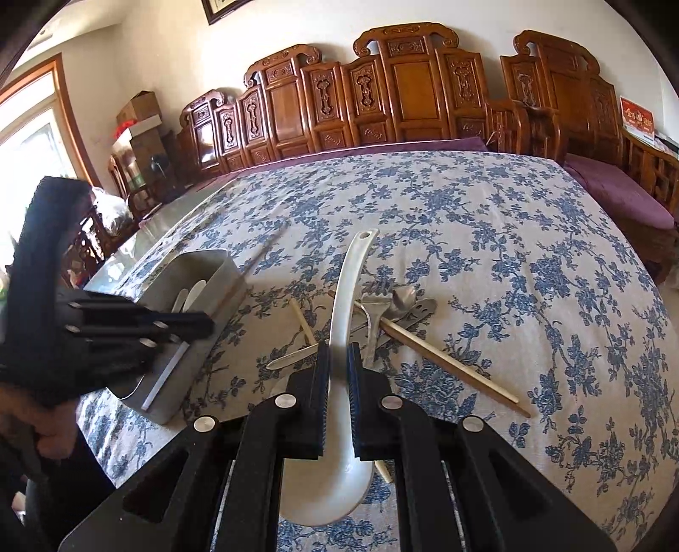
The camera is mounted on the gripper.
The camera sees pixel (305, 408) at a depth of 78 millimeters.
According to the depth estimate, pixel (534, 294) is 197 millimeters from the camera.
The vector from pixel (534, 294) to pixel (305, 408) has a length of 232 millimeters.
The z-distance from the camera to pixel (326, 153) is 1171 millimeters.
